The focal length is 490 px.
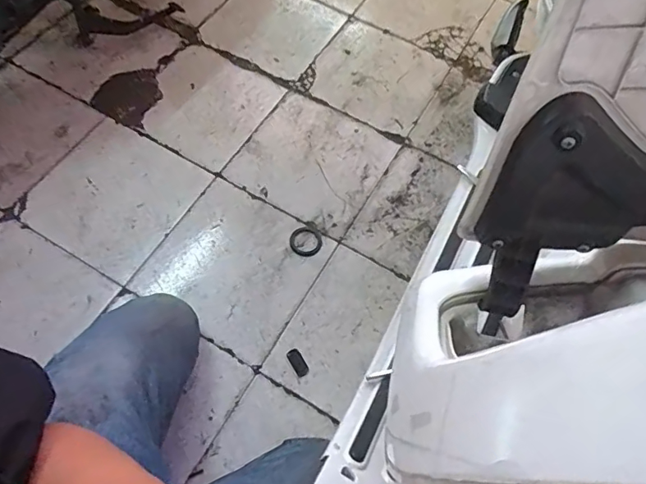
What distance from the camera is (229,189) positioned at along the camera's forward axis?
1027mm

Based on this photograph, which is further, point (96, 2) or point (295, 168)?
point (96, 2)

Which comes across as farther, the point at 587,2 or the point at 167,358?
the point at 167,358

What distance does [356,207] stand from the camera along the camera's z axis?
40.36 inches

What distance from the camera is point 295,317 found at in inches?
35.59

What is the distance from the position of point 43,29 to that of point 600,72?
124.8 cm

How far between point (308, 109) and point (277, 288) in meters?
0.436

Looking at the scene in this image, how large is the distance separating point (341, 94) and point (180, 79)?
38.4 centimetres

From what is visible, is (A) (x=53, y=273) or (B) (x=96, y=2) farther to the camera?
(B) (x=96, y=2)

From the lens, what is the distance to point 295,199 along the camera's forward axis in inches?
40.21

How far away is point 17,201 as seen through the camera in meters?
0.965

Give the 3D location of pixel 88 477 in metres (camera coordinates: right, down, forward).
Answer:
(-0.131, 0.132, 0.270)

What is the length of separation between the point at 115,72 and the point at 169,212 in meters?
0.445

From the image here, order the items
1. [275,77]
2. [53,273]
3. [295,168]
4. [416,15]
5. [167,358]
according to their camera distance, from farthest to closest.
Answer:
[416,15], [275,77], [295,168], [53,273], [167,358]

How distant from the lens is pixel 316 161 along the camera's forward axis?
1065mm

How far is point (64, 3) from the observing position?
3.660 feet

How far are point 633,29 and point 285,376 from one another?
0.716 metres

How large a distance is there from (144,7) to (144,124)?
0.463 meters

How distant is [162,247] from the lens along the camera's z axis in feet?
3.121

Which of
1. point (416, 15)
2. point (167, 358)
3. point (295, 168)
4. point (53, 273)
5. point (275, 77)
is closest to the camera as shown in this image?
point (167, 358)

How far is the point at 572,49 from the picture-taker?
0.938ft

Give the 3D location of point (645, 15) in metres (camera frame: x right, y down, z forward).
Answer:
(0.182, -0.128, 0.284)

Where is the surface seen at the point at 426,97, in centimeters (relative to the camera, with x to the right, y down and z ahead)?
(24.6, -34.6, 117.8)
